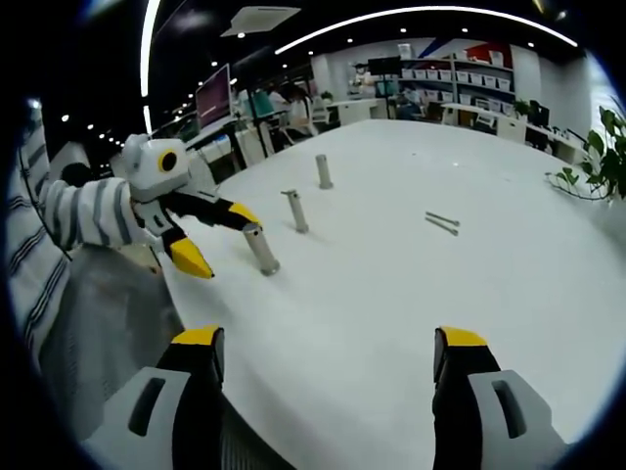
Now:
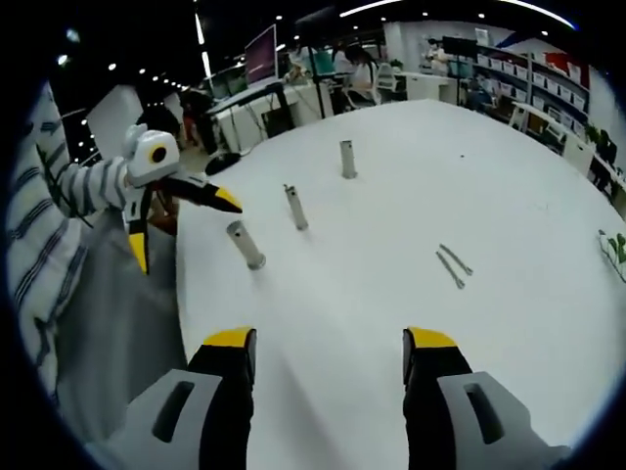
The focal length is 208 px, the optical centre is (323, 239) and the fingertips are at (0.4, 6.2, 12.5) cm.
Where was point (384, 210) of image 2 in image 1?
[369, 203]
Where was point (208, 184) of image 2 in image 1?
[221, 199]
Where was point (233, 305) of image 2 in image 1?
[259, 313]
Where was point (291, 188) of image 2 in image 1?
[293, 191]
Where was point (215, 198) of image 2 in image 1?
[229, 214]
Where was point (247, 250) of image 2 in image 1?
[263, 257]
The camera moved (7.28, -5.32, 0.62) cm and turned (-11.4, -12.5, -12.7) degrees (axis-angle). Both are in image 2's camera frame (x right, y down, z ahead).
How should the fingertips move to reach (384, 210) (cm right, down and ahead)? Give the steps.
Match in image 1: (369, 203)
Lens distortion: small
Without the rotation = (369, 203) rotated by (11.4, 12.5, 12.7) degrees = (437, 172)
Parallax in x = 437 - 384 = 53 px
Pixels from centre = 437 - 323 = 114 px
Depth = (focal length * move right - pixels from centre * move ahead) / parallax = (208 * 7.28 - 114 * 0.62) / 53 = (1514.24 - 70.68) / 53 = 1443.56 / 53 = 27.2 cm
Right of the camera ~ 8.4 cm
Down from the camera ~ -4.0 cm
From the fingertips = (right, down, depth) - fingertips = (8.4, -4.0, 27.2) - (0.4, 6.2, 12.5) = (8.0, -10.2, 14.7) cm
Would closing now pinch that exact spot? no
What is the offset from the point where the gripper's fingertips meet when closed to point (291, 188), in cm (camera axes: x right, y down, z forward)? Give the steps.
Match in image 1: (293, 191)
Lens distortion: small
Without the rotation = (293, 191) rotated by (11.4, 12.5, 12.7) degrees = (355, 144)
Parallax in x = 355 - 291 = 64 px
Pixels from centre = 355 - 323 = 32 px
Depth = (focal length * move right - pixels from centre * move ahead) / parallax = (208 * 7.28 - 32 * 0.62) / 64 = (1514.24 - 19.84) / 64 = 1494.4 / 64 = 23.4 cm
Right of the camera ~ -3.6 cm
Down from the camera ~ -5.9 cm
From the fingertips = (right, down, depth) - fingertips = (-3.6, -5.9, 23.4) - (0.4, 6.2, 12.5) = (-4.0, -12.1, 10.9) cm
Would closing now pinch that exact spot? no
